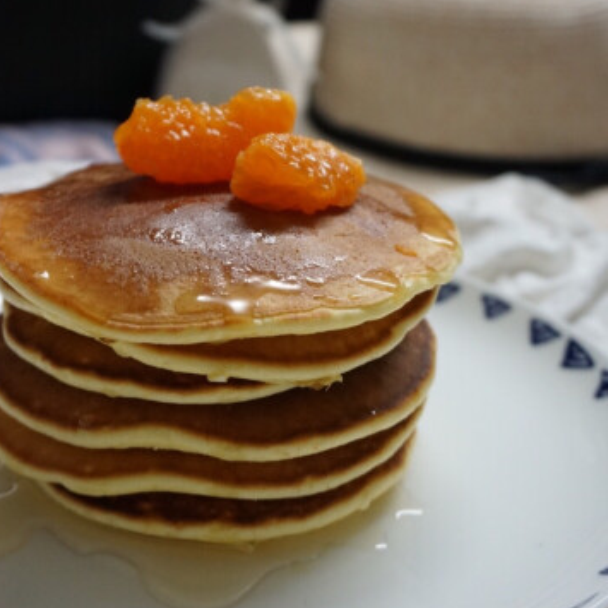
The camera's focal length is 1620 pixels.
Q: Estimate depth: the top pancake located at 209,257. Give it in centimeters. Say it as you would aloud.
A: thirty-six centimetres
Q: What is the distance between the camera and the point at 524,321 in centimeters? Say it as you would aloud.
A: forty-six centimetres
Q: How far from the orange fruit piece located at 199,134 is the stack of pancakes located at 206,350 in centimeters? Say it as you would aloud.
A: seven centimetres
